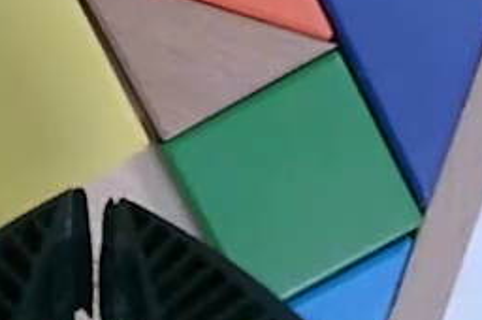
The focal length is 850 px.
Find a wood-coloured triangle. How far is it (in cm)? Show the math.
Position in the image: (191, 49)
Edge pixels: (162, 134), (203, 5)
Size in pixels = √((203 - 162)² + (134 - 5)²) = 135 px
True size ≈ 2.4 cm
Depth = focal length · true size / size in pixels = 850 · 2.4 / 135 = 15.1 cm
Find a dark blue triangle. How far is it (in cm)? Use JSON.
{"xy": [405, 10], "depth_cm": 15.4}
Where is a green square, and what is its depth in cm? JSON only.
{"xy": [292, 172], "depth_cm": 15.3}
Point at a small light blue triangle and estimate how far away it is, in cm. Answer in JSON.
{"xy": [358, 313], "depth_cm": 15.6}
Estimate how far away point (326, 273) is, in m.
0.155
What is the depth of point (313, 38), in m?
0.154
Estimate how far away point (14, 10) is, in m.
0.151
